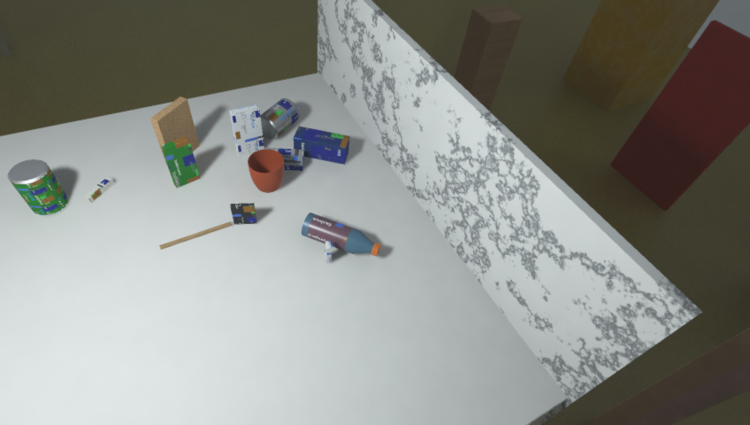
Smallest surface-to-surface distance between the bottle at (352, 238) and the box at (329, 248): 0.5 inches
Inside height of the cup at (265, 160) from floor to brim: 3.1 inches
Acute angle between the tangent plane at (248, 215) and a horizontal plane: 90 deg
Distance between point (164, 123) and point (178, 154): 3.4 inches
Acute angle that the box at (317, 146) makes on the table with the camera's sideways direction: 10 deg
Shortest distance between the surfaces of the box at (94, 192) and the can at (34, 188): 1.5 inches
